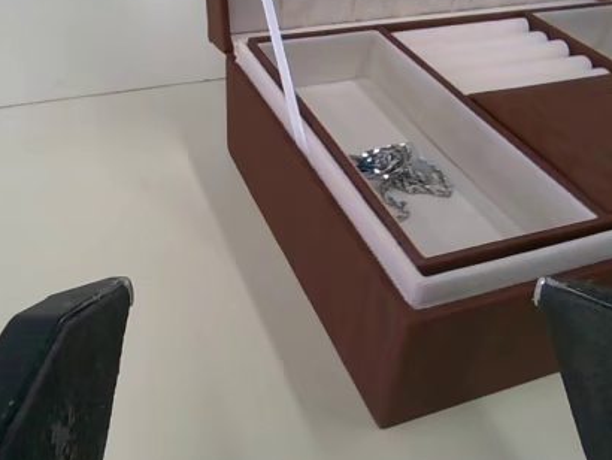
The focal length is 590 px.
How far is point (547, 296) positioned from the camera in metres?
0.10

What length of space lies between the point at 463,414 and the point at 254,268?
9.5 centimetres

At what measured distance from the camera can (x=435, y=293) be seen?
153mm

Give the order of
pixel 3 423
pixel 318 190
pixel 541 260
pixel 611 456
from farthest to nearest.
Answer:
pixel 318 190 → pixel 541 260 → pixel 611 456 → pixel 3 423

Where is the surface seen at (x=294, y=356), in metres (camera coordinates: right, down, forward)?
(-0.004, 0.043, 0.201)

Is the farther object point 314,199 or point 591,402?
point 314,199

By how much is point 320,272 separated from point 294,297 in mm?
23

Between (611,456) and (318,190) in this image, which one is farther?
(318,190)

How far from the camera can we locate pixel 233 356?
7.86 inches

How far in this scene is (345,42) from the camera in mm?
277

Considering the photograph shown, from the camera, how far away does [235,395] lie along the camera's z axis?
0.616 feet

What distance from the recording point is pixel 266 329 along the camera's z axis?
0.690ft

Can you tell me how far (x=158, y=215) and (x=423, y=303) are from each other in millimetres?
142

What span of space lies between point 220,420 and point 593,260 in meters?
0.12

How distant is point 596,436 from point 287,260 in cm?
16.2

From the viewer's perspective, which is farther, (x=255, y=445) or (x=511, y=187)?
(x=511, y=187)

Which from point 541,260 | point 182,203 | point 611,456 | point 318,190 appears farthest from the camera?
point 182,203

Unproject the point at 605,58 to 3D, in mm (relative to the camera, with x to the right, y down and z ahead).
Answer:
(132, -75, 265)

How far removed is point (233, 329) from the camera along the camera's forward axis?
20.9 centimetres

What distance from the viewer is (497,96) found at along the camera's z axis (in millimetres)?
232

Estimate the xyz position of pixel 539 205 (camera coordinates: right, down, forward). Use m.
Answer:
(0.076, -0.008, 0.195)

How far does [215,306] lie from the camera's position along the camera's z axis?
217mm

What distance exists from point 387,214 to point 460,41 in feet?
0.49
